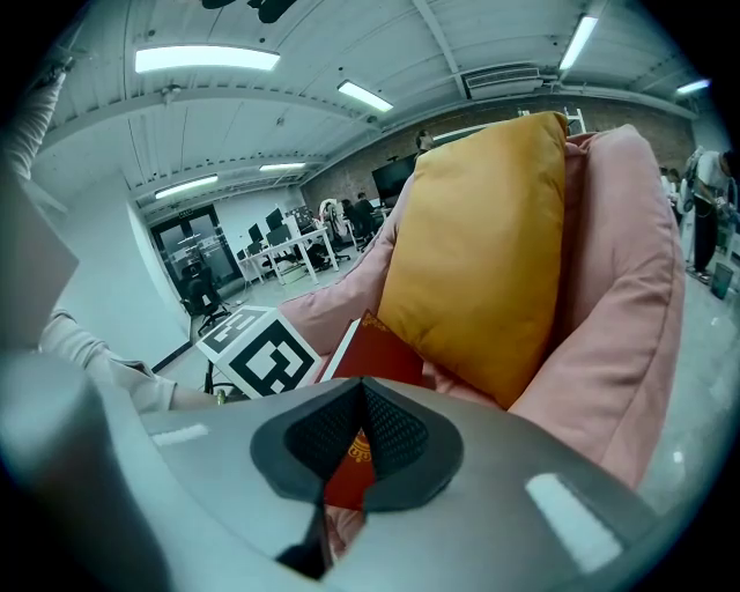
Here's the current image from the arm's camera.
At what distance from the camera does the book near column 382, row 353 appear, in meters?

About 0.269m from the camera.

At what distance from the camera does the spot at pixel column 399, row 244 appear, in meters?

About 0.413m from the camera.

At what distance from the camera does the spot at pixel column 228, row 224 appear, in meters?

About 3.924m from the camera.

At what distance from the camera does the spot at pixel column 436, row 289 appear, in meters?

About 0.290m from the camera.

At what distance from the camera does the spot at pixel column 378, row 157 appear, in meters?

About 3.635m from the camera.

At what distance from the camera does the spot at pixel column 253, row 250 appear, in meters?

About 3.278m from the camera.

